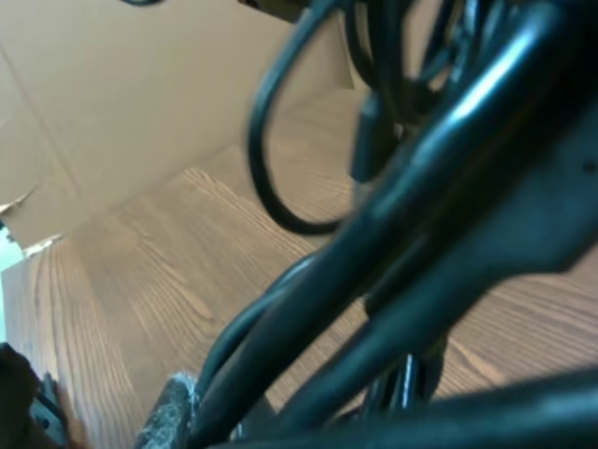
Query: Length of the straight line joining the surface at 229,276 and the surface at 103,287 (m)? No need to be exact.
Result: Approximately 0.21 metres.
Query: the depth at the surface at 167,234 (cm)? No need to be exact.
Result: Around 81 centimetres.
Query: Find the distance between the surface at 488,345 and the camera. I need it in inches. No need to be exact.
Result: I'd say 19 inches.
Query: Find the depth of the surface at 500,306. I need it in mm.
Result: The surface at 500,306 sits about 516 millimetres away.
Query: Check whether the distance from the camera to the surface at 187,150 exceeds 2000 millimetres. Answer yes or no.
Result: No.
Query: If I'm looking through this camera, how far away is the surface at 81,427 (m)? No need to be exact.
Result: Maybe 0.51 metres.
